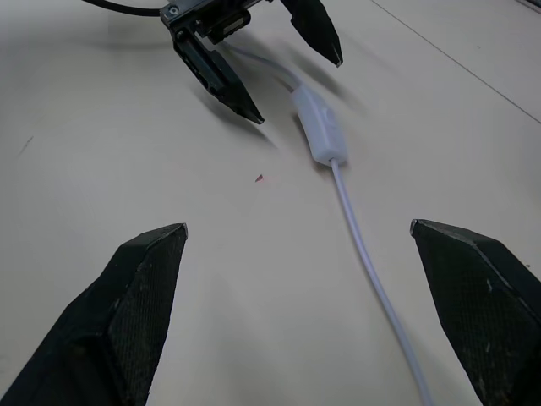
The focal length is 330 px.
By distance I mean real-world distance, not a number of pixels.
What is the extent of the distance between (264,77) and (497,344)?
0.248 m

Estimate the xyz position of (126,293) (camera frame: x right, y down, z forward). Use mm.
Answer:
(-27, 17, 62)

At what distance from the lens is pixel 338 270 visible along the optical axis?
0.182 metres

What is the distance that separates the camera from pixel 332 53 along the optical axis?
244 millimetres

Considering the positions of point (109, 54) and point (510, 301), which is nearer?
point (510, 301)

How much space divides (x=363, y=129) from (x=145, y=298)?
0.704 ft

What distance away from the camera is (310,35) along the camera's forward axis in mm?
246

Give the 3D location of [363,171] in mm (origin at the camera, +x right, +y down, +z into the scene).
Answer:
(64, -21, 225)

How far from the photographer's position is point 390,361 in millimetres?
157

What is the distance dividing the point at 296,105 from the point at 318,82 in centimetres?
5.5

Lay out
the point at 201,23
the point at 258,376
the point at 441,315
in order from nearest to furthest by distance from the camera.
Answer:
1. the point at 441,315
2. the point at 258,376
3. the point at 201,23

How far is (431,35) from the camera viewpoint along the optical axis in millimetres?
334

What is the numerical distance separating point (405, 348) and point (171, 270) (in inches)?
5.04

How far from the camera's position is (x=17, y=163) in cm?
20.6

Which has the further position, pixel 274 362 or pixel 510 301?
pixel 274 362

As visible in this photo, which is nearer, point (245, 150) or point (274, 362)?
point (274, 362)

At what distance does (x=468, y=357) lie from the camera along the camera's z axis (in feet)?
0.242

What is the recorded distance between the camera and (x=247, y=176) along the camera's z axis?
21.5cm

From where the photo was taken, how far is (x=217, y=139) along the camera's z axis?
0.230 meters

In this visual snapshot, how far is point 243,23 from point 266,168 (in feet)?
0.356

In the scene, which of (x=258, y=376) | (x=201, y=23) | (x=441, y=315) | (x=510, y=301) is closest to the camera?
(x=510, y=301)

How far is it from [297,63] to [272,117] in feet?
0.228

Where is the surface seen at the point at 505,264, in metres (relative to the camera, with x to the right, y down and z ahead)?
(0.048, 0.012, 0.067)
